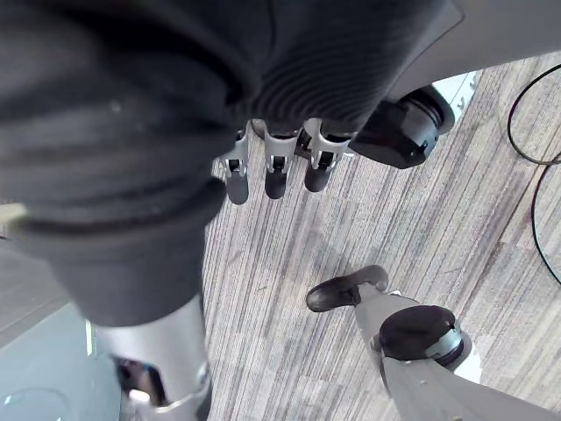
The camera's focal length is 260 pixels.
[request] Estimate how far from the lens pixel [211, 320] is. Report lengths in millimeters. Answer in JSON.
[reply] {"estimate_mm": 642}
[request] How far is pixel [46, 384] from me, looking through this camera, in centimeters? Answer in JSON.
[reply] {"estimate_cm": 41.5}
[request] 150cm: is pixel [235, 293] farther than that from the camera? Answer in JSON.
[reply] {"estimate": false}
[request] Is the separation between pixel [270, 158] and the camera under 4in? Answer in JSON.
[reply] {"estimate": false}
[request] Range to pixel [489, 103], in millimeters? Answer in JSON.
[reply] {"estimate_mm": 482}
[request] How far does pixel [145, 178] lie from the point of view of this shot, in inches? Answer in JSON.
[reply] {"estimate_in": 1.7}
